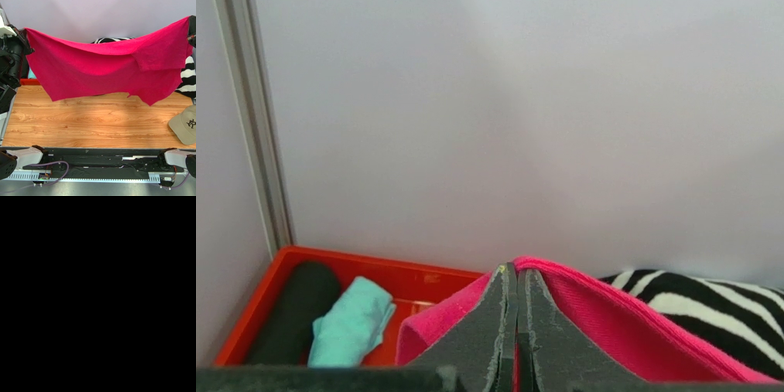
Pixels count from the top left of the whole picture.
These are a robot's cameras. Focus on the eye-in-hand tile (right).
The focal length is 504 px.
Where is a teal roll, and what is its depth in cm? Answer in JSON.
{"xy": [351, 321], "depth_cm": 73.4}
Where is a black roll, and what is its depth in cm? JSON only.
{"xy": [294, 309], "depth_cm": 72.4}
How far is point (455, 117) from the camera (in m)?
0.662
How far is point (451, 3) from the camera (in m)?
0.568
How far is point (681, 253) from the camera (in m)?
0.788
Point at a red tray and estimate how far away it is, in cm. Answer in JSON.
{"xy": [401, 278], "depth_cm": 81.2}
